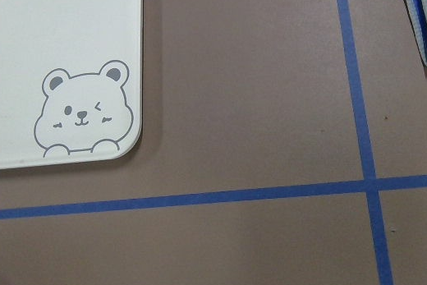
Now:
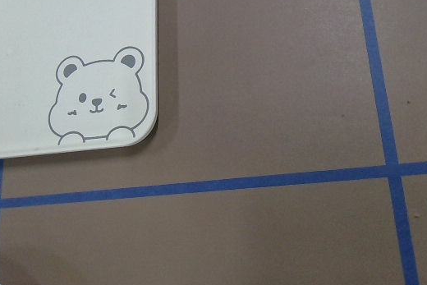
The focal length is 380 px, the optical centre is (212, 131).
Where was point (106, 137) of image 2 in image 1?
[91, 150]
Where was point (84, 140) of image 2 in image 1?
[70, 152]
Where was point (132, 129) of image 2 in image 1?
[117, 142]
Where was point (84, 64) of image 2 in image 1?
[70, 77]
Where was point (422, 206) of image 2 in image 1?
[399, 220]
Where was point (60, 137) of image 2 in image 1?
[45, 149]
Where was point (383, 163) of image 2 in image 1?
[362, 177]
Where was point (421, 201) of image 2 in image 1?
[398, 216]
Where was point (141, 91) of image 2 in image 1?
[126, 104]
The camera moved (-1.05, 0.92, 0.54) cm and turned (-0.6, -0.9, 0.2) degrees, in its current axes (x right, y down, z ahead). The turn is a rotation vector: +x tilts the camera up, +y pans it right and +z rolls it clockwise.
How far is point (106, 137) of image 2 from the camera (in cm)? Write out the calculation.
Match in image 1: (91, 150)
Lens distortion: small
Without the rotation = (91, 150) rotated by (0.6, 0.9, -0.2) degrees = (98, 146)
Disparity in y = 146 - 137 = 9 px, too small to triangulate
Depth by eye ~ 38.4 cm
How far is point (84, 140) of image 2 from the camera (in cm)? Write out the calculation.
Match in image 1: (70, 152)
Lens distortion: small
Without the rotation = (70, 152) rotated by (0.6, 0.9, -0.2) degrees = (77, 148)
Disparity in y = 148 - 140 = 8 px, too small to triangulate
Depth by eye ~ 39.0 cm
